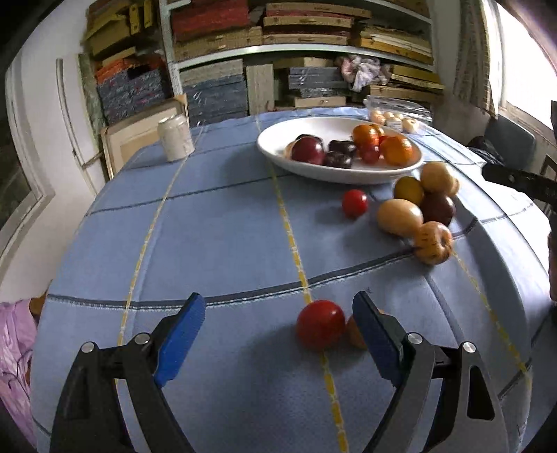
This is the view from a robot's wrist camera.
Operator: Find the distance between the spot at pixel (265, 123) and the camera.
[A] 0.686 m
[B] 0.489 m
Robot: B
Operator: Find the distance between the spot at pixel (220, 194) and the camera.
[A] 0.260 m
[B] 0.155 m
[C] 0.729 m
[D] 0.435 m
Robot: A
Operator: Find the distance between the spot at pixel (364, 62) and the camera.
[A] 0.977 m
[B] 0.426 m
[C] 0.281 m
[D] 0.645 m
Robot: A
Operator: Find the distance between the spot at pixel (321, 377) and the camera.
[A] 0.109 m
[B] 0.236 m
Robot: A
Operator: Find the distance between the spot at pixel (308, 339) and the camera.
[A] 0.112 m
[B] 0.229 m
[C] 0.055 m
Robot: A
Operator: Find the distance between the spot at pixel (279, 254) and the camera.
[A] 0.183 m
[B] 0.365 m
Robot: A
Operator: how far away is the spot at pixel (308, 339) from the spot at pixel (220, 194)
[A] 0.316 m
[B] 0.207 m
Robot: B
